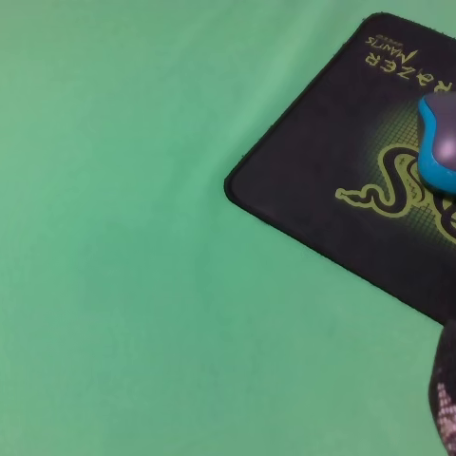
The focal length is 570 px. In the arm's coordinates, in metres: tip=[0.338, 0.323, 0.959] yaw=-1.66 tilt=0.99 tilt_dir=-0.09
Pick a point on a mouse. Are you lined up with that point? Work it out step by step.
Mouse: at (443, 109)
Where the gripper would land, going straight down: below the picture
Gap right in the picture: about 0.196 m
Gap up in the picture: about 0.259 m
Picture right, in the arm's axes = (cos(yaw), sin(yaw)) = (cos(-1.66), sin(-1.66)) = (-0.089, -0.996)
Picture up, in the arm's axes = (-sin(yaw), cos(yaw)) = (0.996, -0.089)
Move = gap right * picture right + gap up * picture up = 0.196 * (-0.089, -0.996) + 0.259 * (0.996, -0.089) = (0.241, -0.218) m
Target = tip + move = (0.338, 0.323) + (0.241, -0.218) = (0.579, 0.105) m
Distance to move = sqrt(0.241^2 + (-0.218)^2) = 0.325 m
Lined up (within 0.02 m)? 0.325 >= 0.02, so no
